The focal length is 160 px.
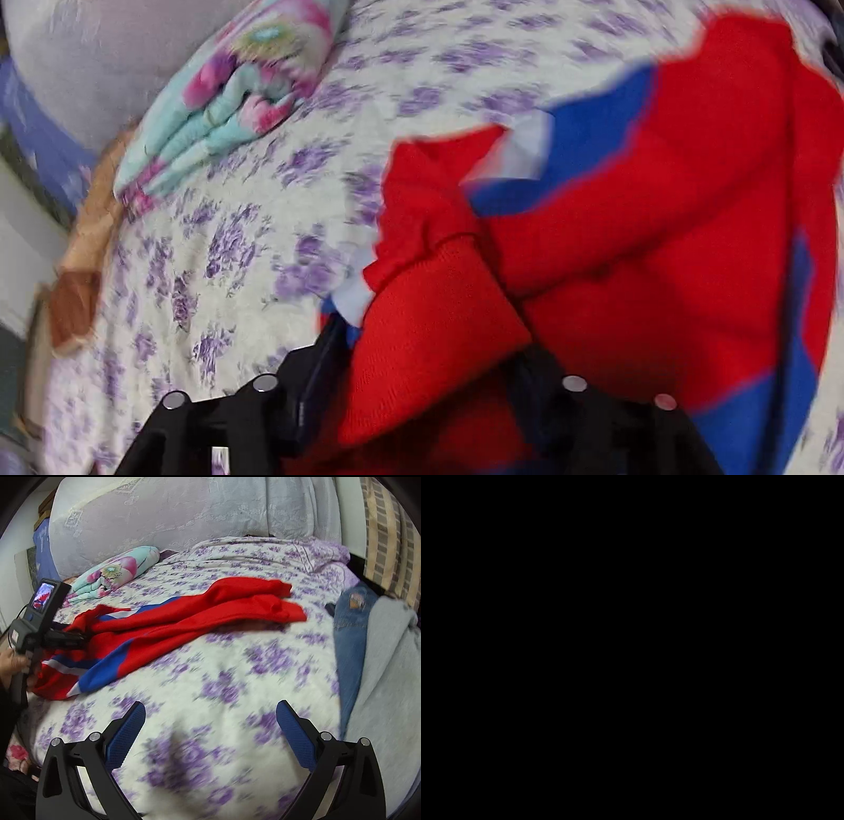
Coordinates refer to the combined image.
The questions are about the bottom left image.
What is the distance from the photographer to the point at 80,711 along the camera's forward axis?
160 mm

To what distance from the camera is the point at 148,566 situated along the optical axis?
664mm

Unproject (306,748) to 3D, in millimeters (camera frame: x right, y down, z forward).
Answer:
(49, 47, 63)

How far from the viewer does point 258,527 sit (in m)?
0.560

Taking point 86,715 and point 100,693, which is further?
point 100,693

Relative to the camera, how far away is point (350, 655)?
0.160m

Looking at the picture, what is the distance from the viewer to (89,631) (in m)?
0.262

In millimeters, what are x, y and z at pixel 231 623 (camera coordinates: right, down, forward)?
(34, -57, 276)

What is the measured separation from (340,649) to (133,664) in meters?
0.301

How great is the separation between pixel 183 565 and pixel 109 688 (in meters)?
0.630

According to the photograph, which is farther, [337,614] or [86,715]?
[337,614]

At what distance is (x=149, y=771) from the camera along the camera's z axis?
0.112m

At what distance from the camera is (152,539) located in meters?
0.687

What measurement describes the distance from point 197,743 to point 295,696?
0.388ft

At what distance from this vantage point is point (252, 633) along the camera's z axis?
10.06 inches

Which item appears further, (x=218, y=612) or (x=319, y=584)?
(x=319, y=584)

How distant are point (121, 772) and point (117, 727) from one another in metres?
0.085
